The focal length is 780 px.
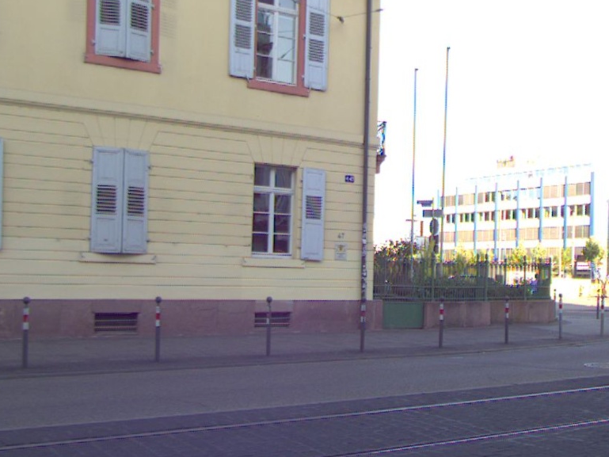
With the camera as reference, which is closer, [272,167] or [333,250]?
[333,250]

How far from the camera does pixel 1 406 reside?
823cm

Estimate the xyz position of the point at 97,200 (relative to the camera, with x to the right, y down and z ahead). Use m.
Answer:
(-4.12, -0.51, 15.76)

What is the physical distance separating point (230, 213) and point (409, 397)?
9324 mm

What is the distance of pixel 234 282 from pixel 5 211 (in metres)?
4.81

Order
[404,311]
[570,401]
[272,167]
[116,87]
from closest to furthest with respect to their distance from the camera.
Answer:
[570,401]
[116,87]
[404,311]
[272,167]

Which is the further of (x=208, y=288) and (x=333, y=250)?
(x=333, y=250)

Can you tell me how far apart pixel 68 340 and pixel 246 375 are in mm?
4809

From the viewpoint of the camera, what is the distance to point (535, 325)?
1951 centimetres

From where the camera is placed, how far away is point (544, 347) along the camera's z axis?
15.1 metres

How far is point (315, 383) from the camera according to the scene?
10.0m

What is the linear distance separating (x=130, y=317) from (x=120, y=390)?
6.91 metres

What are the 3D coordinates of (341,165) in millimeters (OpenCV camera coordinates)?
(888, -1414, 18534)

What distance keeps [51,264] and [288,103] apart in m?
6.24

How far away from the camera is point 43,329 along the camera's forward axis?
15.2 meters

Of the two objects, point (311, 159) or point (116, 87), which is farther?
point (311, 159)

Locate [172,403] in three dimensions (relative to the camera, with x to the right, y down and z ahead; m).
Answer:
(-1.45, 1.85, 8.56)

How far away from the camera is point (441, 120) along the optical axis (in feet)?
75.0

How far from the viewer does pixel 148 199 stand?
1631 cm

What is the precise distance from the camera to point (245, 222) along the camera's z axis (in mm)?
17318

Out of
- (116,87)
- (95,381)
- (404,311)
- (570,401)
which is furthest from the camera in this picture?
(404,311)

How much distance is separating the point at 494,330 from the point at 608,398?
9.61m

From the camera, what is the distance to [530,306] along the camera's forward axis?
22082 mm
